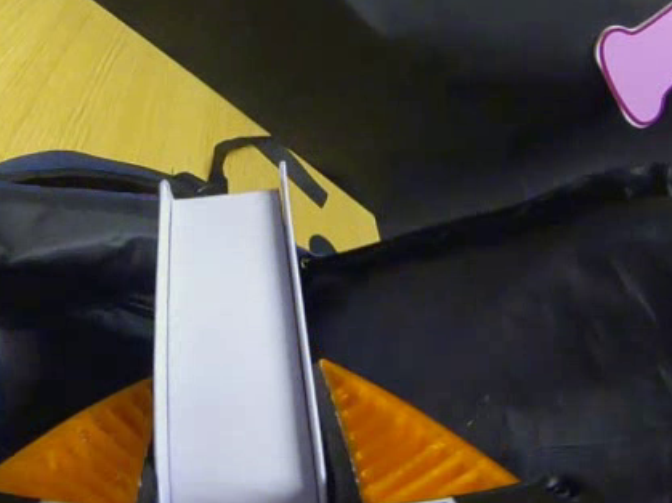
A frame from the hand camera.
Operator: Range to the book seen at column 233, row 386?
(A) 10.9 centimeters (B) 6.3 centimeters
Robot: A
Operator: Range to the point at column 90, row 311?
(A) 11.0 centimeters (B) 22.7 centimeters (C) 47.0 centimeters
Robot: B
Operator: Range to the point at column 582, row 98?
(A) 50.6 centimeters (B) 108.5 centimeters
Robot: A
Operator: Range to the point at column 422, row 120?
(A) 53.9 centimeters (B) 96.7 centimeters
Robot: A
